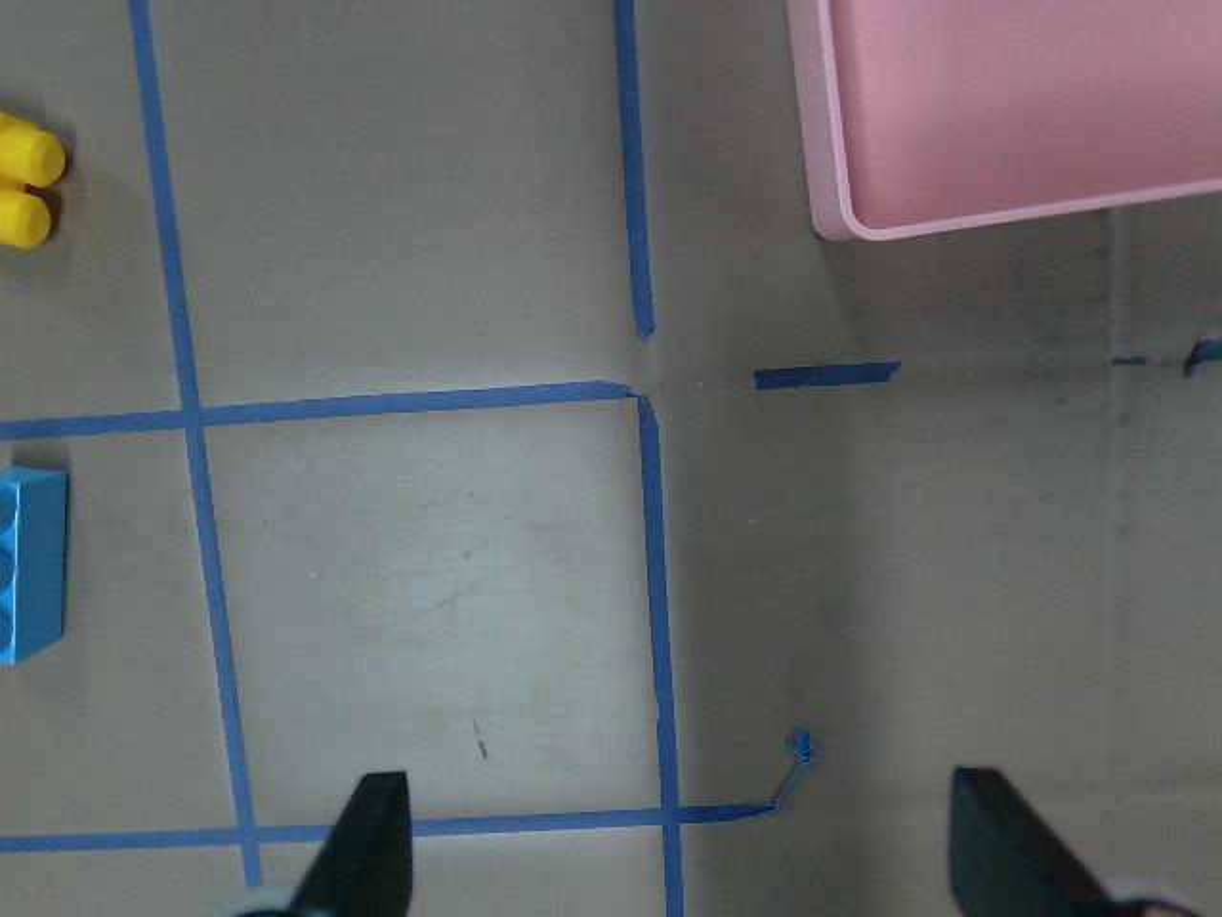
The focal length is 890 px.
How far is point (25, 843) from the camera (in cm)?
50.6
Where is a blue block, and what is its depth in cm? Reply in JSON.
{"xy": [31, 495], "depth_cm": 44.7}
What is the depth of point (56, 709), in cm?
49.3
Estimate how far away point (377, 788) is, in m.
0.138
